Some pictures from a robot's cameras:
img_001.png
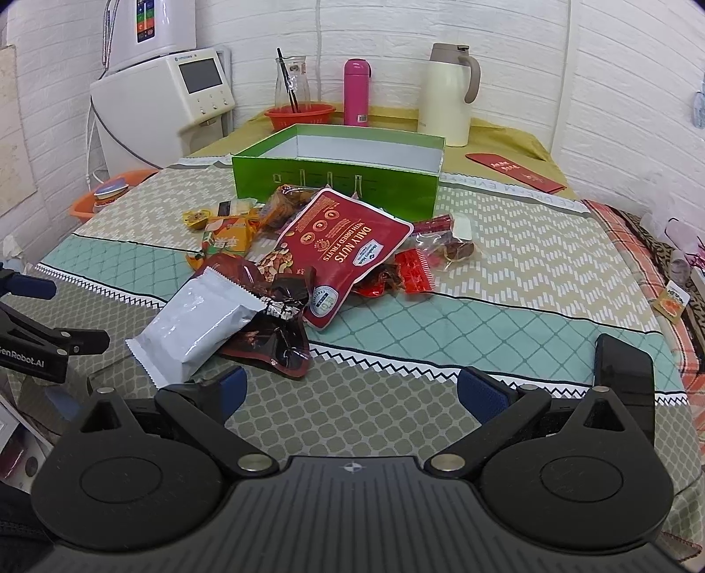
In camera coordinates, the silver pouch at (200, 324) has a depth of 225 mm.
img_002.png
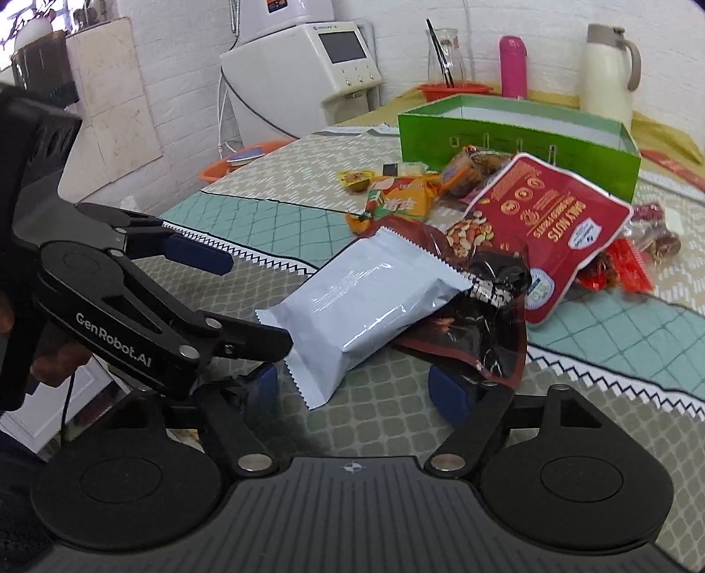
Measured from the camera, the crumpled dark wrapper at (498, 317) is 165 mm away.
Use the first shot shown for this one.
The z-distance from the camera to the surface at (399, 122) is 817 mm.
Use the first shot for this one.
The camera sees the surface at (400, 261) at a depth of 326 mm.
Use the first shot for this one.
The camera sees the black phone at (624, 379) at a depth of 206 mm.
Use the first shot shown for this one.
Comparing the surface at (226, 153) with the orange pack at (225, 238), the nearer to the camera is the orange pack at (225, 238).
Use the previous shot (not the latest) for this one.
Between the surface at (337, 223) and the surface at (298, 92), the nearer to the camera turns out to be the surface at (337, 223).
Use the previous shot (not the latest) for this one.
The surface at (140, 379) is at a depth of 208 mm.
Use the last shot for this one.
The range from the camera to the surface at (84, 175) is 680 mm.
